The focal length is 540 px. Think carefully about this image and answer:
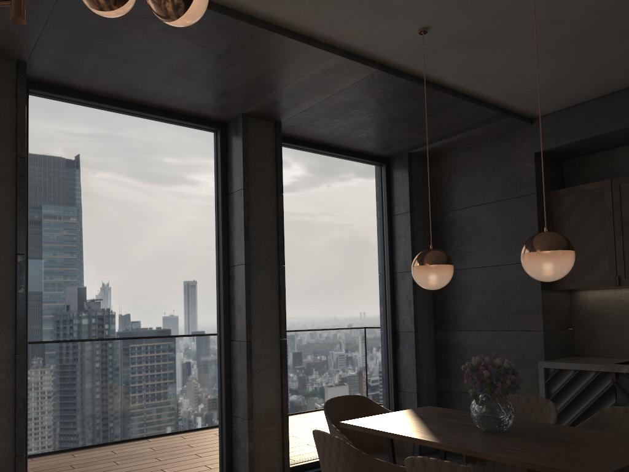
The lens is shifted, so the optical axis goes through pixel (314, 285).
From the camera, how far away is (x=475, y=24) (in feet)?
10.4

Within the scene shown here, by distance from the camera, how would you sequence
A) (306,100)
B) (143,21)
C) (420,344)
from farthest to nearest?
(420,344) > (306,100) > (143,21)

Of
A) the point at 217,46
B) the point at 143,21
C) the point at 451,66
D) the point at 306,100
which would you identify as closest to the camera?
the point at 143,21

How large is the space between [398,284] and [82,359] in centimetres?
309

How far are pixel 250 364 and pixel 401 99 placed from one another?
2336 mm

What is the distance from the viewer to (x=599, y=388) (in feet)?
13.8

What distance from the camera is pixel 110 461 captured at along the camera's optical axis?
3.82 m

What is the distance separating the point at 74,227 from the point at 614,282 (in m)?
4.10

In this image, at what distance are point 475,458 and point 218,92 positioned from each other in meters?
3.04

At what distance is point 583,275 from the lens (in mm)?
4522

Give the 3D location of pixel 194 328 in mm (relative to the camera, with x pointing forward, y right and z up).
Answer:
(4263, -944, -336)

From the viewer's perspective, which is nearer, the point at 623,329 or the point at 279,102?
the point at 279,102

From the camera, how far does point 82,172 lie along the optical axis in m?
3.82

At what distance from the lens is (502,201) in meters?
4.98

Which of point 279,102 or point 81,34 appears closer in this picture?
point 81,34

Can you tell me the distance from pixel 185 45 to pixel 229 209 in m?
1.47

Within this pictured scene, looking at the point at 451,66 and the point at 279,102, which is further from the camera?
the point at 279,102

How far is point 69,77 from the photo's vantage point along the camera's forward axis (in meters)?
3.61

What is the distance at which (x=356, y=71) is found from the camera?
3630 millimetres

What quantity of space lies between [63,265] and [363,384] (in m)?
2.93

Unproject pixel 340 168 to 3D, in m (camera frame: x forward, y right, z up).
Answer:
(5.30, 0.26, 1.14)

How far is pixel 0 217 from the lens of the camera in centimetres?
326

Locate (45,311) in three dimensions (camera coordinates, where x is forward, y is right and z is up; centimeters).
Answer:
(362, -180, -17)
